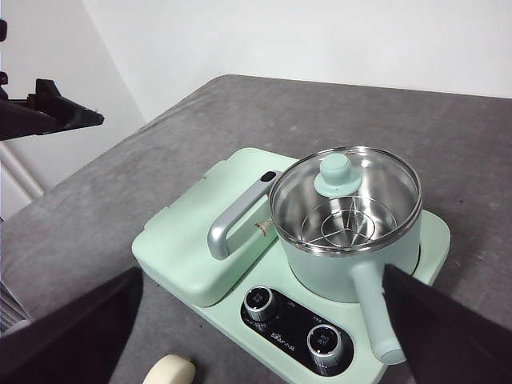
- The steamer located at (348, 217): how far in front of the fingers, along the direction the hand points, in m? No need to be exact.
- Approx. 0.26 m.
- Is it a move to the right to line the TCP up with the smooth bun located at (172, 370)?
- no
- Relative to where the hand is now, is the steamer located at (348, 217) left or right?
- Right, no doubt.
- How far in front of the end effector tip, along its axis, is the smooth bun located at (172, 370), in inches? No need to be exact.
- Roughly 8 in ahead of the tips.
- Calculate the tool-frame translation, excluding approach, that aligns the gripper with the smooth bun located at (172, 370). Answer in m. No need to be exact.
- It's 0.10 m to the left and 0.26 m down.
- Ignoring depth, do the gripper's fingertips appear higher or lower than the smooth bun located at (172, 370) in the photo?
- The gripper's fingertips are higher in the photo.
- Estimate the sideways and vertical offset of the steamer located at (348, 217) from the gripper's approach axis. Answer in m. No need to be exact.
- To line the gripper up with the steamer located at (348, 217) in its own frame, it should move 0.09 m to the right and 0.10 m down.
